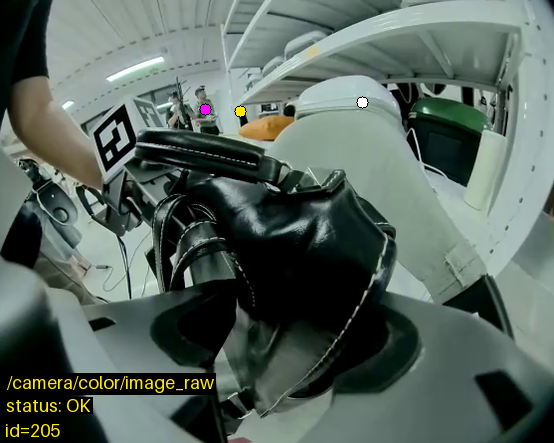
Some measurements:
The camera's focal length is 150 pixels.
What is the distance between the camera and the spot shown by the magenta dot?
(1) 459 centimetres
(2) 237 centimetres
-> 2
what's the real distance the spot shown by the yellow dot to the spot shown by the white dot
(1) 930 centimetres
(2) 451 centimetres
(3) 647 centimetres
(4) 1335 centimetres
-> 2
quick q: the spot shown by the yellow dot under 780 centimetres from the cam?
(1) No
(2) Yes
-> 2
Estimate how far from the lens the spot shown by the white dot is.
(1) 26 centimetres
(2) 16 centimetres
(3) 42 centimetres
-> 1
